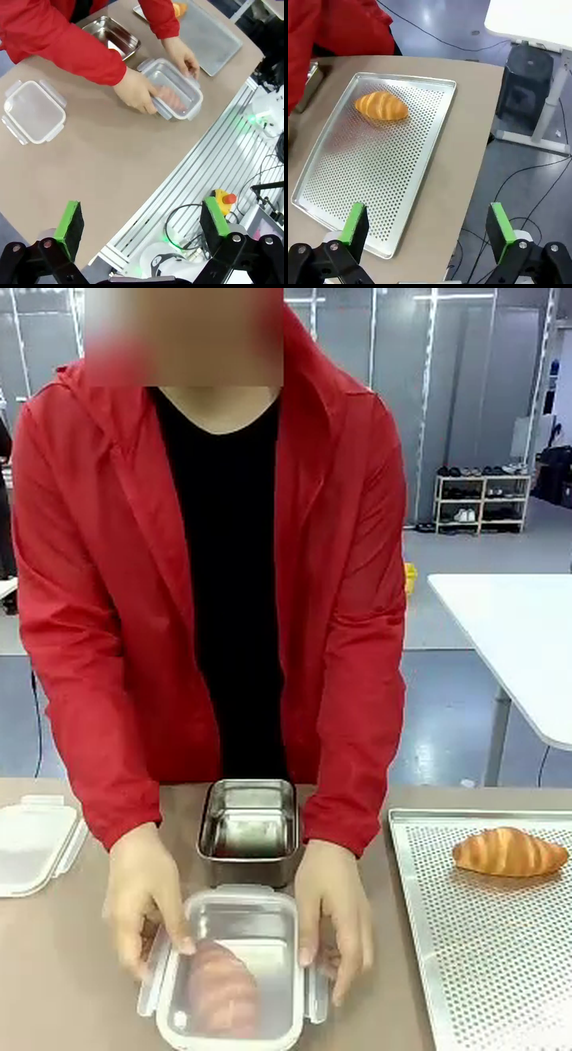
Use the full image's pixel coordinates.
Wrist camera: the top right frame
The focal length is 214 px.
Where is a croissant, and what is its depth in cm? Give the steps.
Location: (381, 105)
Opposite edges: (381, 91), (381, 121)
Span in the image = 121 − 91 = 30 px
True span ≈ 7.0 cm
Depth = focal length × true span / span in the image = 214 × 7.0 / 30 = 49.9 cm
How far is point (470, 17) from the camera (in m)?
1.972
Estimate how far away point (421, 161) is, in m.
0.427
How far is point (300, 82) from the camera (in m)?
0.434
